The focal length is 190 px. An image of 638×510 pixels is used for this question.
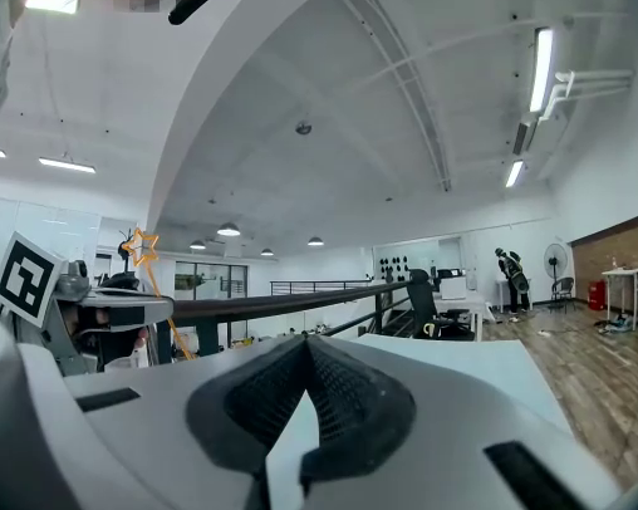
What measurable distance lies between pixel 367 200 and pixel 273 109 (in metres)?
4.086

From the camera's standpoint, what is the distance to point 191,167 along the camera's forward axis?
3.397 m

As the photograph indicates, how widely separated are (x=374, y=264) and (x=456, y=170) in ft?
11.595

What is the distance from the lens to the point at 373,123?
266.0 cm

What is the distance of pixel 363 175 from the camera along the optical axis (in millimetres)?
4297

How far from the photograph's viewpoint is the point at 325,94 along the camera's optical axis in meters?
2.103

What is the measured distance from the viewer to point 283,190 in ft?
15.907

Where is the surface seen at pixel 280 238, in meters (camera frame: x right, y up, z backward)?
(-1.412, 0.618, -6.840)

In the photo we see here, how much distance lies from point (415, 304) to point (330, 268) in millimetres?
4400

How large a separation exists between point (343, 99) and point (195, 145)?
2721mm

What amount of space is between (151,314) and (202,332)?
1.583 ft

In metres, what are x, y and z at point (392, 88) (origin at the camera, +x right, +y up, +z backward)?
(1.030, 2.245, -1.946)

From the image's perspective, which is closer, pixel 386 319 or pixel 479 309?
pixel 479 309

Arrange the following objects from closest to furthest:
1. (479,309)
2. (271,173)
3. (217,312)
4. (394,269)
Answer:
(217,312) < (479,309) < (271,173) < (394,269)

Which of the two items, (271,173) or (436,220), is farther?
(436,220)

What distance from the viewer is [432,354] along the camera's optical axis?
2.223 feet

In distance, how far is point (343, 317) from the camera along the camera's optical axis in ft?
20.847

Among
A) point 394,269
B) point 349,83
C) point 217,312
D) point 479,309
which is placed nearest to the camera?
point 217,312

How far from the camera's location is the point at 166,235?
17.773 ft

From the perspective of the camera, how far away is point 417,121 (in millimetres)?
2512

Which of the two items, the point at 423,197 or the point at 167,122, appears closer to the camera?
the point at 167,122

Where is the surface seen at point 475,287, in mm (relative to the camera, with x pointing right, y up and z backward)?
(4318, -943, -4399)

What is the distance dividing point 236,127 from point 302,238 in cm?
441.2
